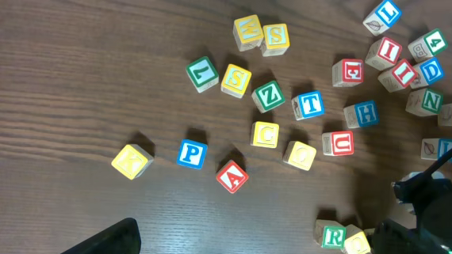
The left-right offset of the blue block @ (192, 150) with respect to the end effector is 7.4 cm to the left.
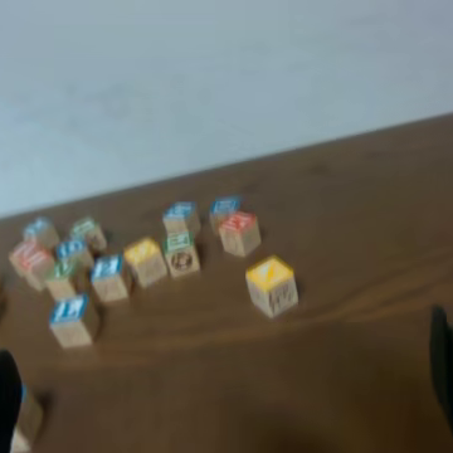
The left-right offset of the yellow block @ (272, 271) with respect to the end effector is 4.9 cm to the right.
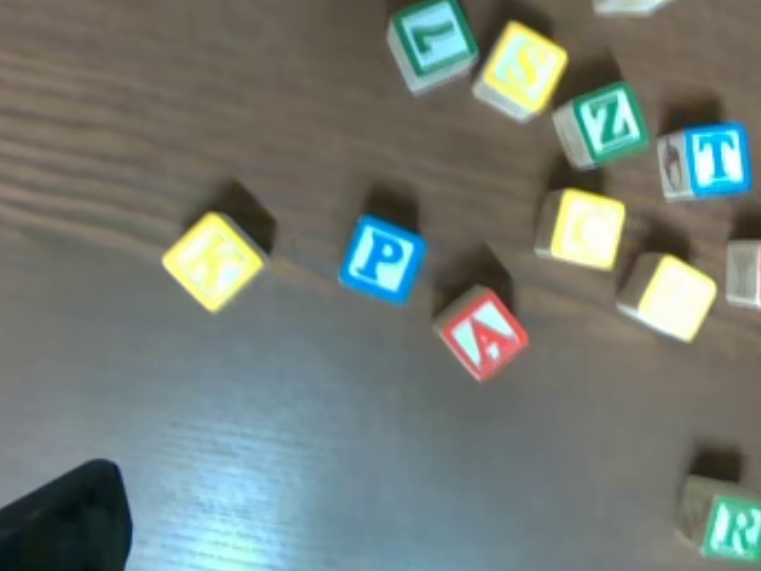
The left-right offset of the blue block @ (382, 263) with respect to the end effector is 2.8 cm to the left.
